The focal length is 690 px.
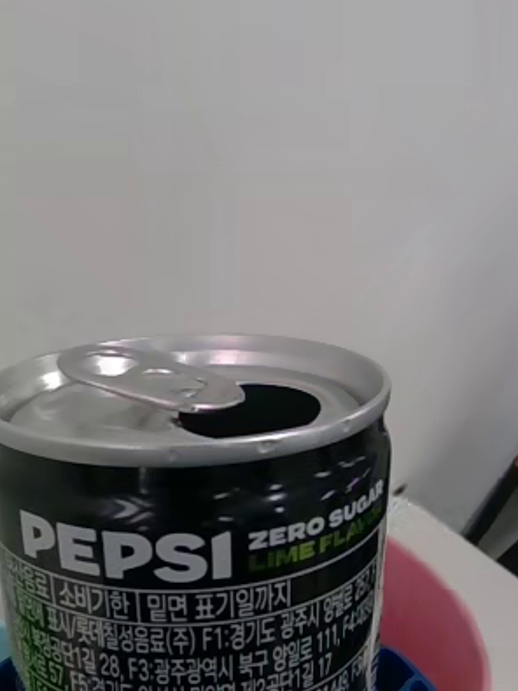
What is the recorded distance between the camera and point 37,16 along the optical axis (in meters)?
0.276

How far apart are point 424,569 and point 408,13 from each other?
34.0 cm

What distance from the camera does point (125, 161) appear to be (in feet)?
1.113

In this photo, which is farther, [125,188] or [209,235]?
[209,235]

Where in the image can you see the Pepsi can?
[186, 597]

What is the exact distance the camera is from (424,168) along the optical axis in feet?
1.818

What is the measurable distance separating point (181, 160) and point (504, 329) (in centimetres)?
65.0

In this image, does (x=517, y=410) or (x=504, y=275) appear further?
(x=517, y=410)

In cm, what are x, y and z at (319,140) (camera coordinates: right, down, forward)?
(3.6, -12.4, 44.3)

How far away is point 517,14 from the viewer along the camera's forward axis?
0.542m

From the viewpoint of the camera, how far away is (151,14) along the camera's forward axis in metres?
0.314

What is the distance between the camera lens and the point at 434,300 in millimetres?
697

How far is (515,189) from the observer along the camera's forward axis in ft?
2.298

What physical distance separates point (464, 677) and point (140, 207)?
30.5 cm

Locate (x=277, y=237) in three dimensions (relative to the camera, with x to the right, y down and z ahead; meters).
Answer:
(0.011, -0.069, 0.458)

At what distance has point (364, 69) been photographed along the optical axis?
0.442 metres

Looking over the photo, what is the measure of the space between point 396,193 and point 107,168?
0.895 feet

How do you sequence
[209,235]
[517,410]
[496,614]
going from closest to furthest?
[209,235]
[496,614]
[517,410]

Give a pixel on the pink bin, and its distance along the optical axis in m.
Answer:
(433, 634), 0.407 m
